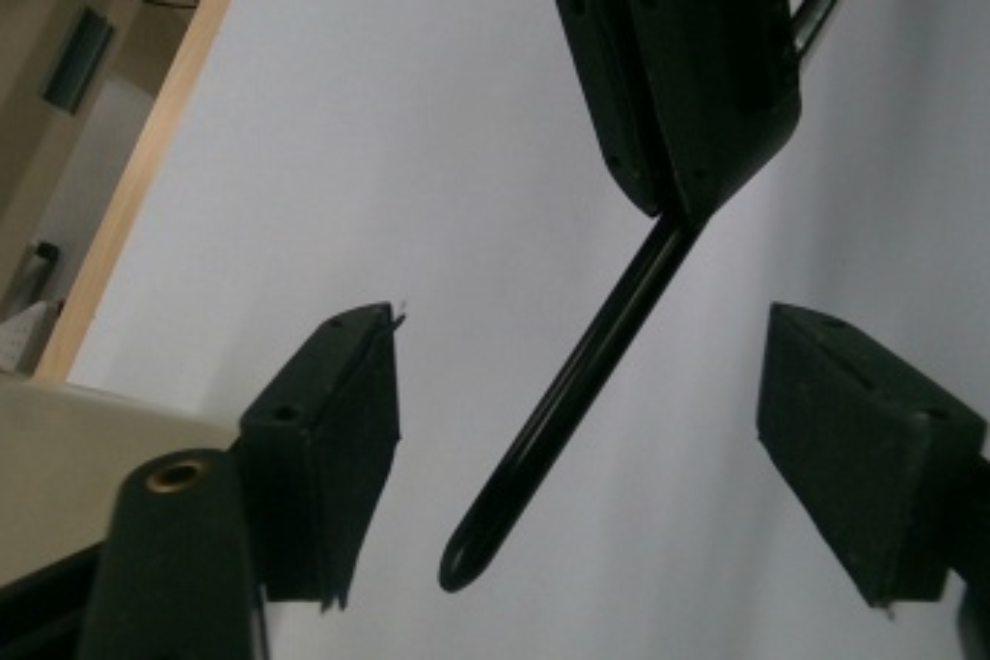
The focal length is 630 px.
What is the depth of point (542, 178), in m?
0.231
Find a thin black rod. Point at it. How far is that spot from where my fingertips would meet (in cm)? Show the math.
Where the fingertips would meet: pixel (573, 348), depth ≈ 11.2 cm
Thin black rod: pixel (487, 522), depth ≈ 9.7 cm
Ahead = object depth − fingertip depth = 9.7 − 11.2 = -1.5 cm
Right of the fingertips ≈ -1.5 cm
Down from the fingertips ≈ 2.6 cm
Distance = √(ahead² + right² + down²) = √((-1.5)² + (-1.5)² + 2.6²) = 3.4 cm
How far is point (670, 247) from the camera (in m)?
0.104
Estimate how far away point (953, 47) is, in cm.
17.2
